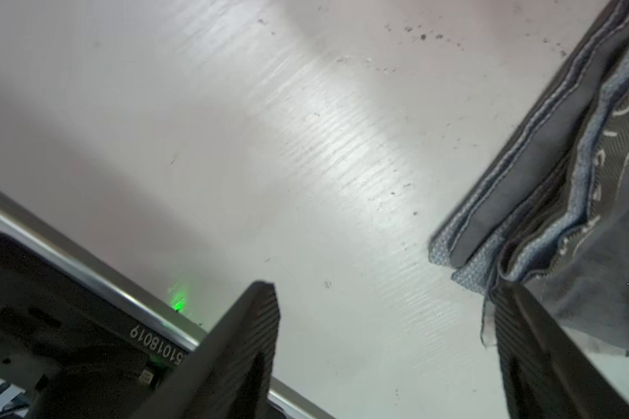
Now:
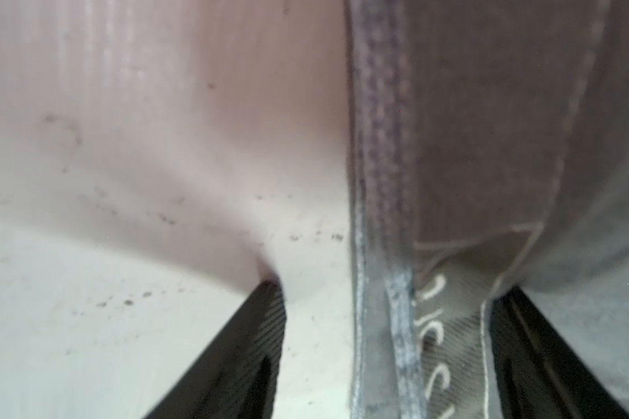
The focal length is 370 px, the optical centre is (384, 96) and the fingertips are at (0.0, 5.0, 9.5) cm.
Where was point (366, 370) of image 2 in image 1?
[497, 178]
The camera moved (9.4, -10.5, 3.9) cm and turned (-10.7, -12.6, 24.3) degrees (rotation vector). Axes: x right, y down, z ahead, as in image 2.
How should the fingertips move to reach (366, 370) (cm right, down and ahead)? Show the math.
In image 1: (497, 178)
Lens distortion: small
Without the rotation = (497, 178) rotated by (10.7, 12.6, -24.3) degrees = (602, 38)
Shift in y = 38 - 370 = -332 px
Pixels from centre = 38 - 96 = -58 px
Depth = (focal length * move down - pixels from centre * move ahead) / shift = (370 * (-10.5) - (-58) * 3.9) / (-332) = (-3885 - (-226.2)) / (-332) = -3658.8 / (-332) = 11.0 cm
Right of the camera: about -0.5 cm
Down from the camera: about 7.7 cm
Offset = (right, down, depth) - fingertips = (-0.5, 7.7, 11.0) - (0.0, 5.0, 9.5) = (-0.5, 2.7, 1.5) cm
Between the fingers? no
